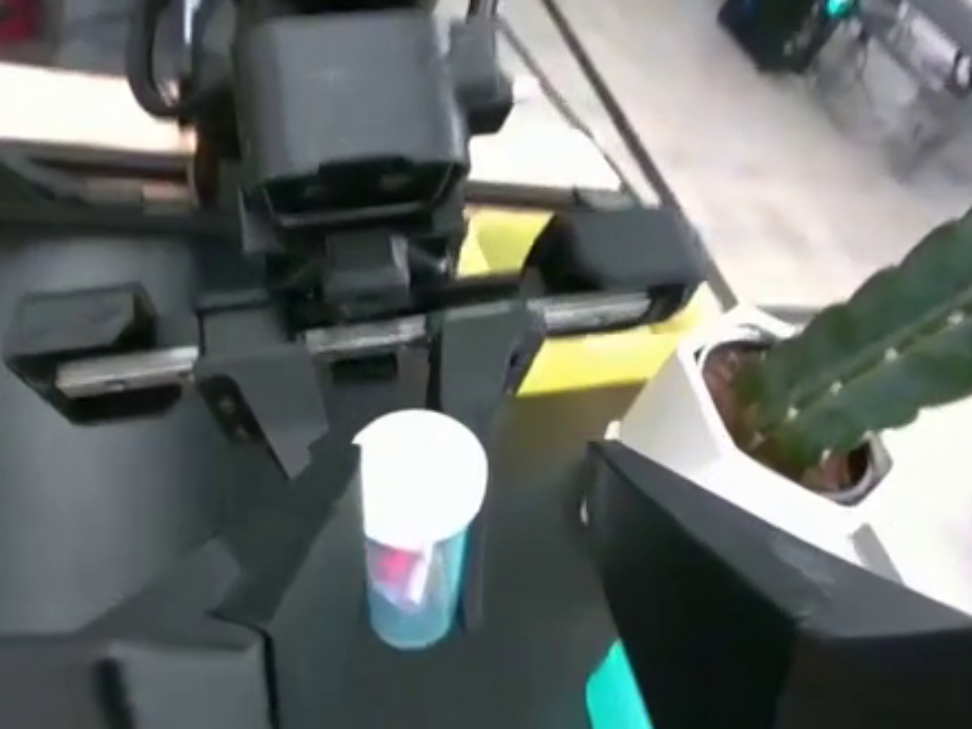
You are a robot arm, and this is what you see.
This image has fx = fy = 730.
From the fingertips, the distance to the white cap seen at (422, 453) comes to 0.025 m.
